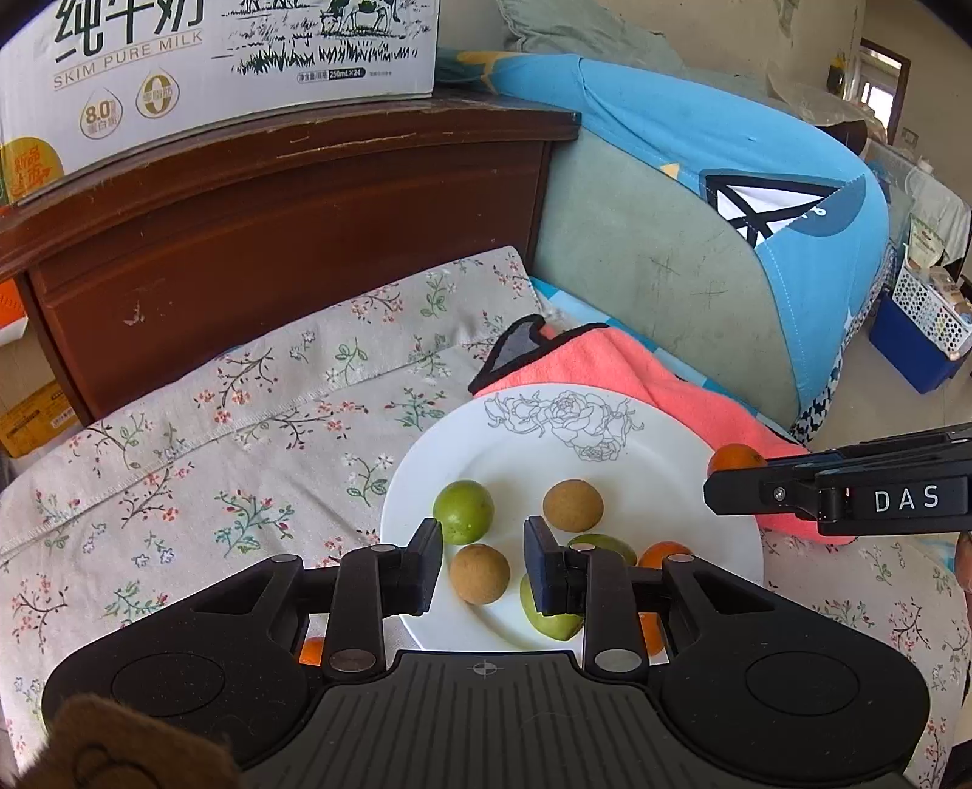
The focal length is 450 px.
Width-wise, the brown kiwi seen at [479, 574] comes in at 3cm.
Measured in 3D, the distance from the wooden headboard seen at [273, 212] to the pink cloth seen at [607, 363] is 25cm.
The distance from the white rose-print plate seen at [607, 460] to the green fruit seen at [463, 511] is 10cm.
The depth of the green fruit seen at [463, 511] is 20cm.
